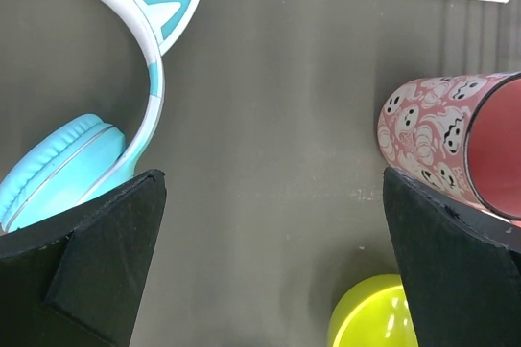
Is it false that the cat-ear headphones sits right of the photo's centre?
yes
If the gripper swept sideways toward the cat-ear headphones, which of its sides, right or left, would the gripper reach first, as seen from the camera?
right
